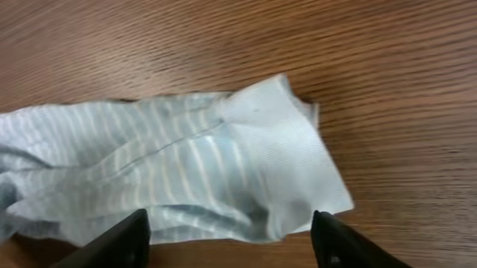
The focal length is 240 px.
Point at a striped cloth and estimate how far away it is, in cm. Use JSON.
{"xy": [211, 158], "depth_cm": 13.9}
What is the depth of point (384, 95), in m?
0.113
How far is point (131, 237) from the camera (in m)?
0.078
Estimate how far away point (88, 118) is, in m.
0.163
